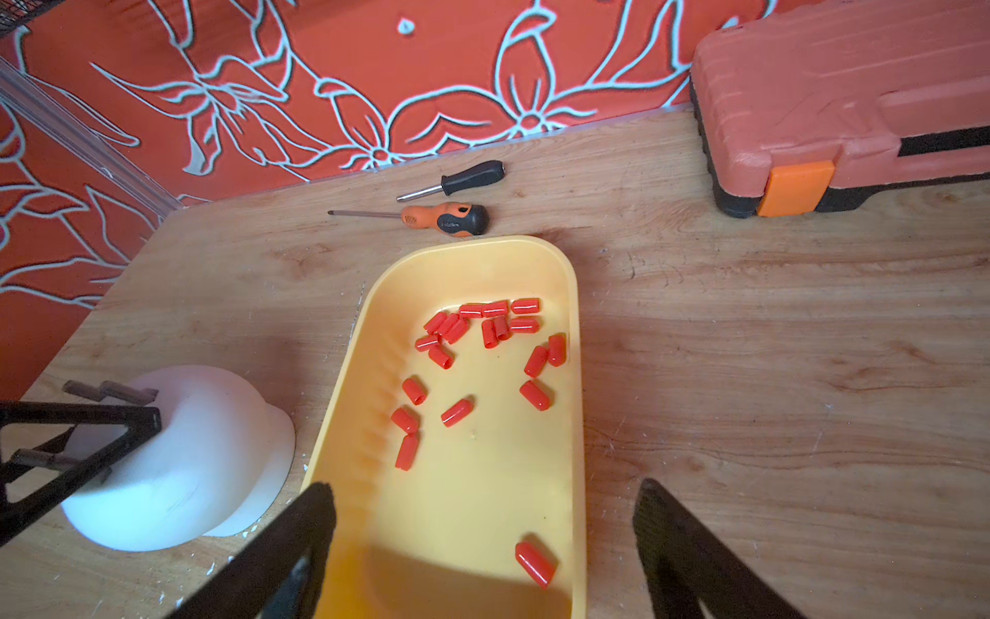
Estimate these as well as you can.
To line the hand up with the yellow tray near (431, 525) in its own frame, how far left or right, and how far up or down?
3.8 centimetres left, 14.5 centimetres down.
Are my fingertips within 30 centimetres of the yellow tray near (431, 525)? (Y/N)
Y.
